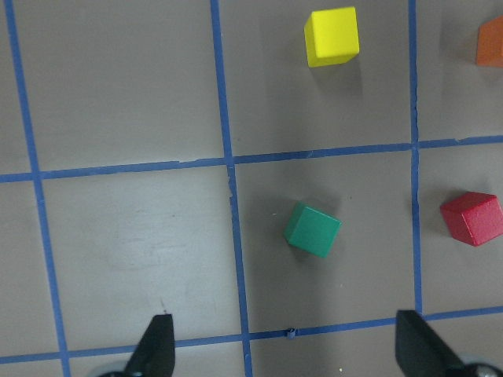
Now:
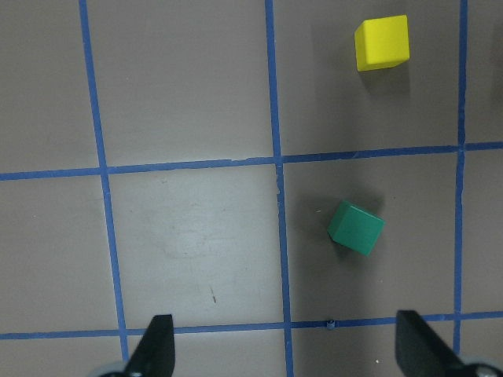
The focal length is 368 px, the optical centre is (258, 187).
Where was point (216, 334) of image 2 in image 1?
hidden
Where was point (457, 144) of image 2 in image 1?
[410, 141]
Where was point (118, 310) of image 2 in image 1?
[57, 331]
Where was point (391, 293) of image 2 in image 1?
[352, 297]
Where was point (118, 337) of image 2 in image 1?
[59, 360]
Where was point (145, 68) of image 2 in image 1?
[80, 63]
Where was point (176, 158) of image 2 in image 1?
[118, 160]
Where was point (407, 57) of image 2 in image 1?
[357, 52]
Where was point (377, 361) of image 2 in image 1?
[341, 370]
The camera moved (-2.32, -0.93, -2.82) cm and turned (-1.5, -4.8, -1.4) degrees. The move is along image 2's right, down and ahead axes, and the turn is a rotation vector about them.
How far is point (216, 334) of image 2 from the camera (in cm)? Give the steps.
In image 1: hidden, so can't triangulate
Depth ≈ 56.1 cm
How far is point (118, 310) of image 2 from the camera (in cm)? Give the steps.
In image 1: (57, 331)
Lens distortion: small
Without the rotation = (57, 331) rotated by (1.5, 4.8, 1.4) degrees = (94, 310)
Parallax in x = 94 - 118 = -24 px
Pixels from centre = 94 - 258 = -164 px
Depth = (focal length * move right - pixels from centre * move ahead) / parallax = (368 * (-2.32) - (-164) * (-2.82)) / (-24) = (-853.76 - 462.48) / (-24) = -1316.24 / (-24) = 54.8 cm
